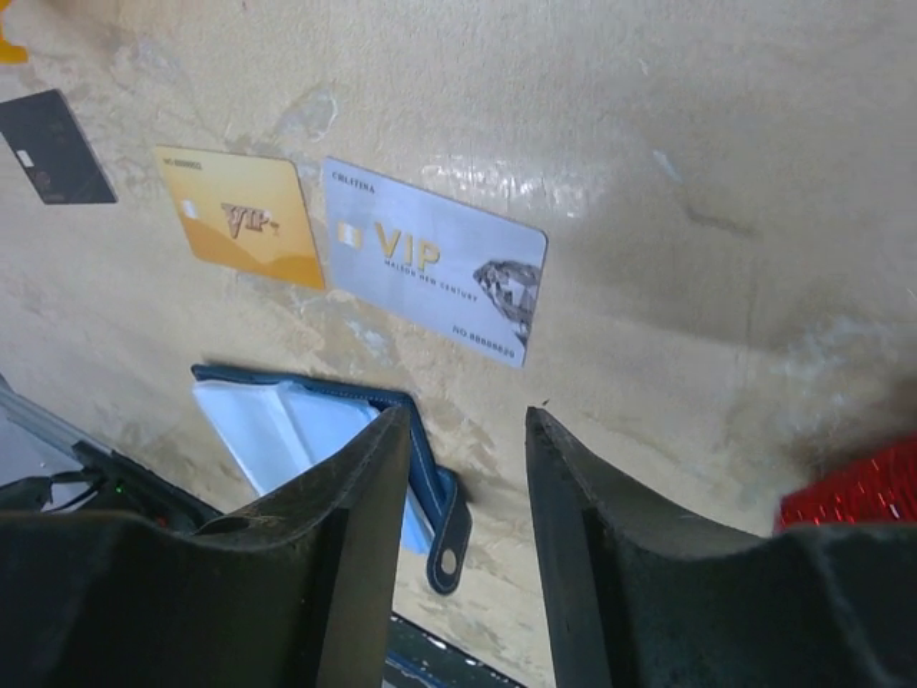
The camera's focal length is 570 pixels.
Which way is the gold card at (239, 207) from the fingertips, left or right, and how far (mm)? 93 mm to the left.
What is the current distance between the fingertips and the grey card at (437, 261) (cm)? 6.4 cm.
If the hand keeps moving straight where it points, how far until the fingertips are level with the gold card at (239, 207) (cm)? 11.1 cm.
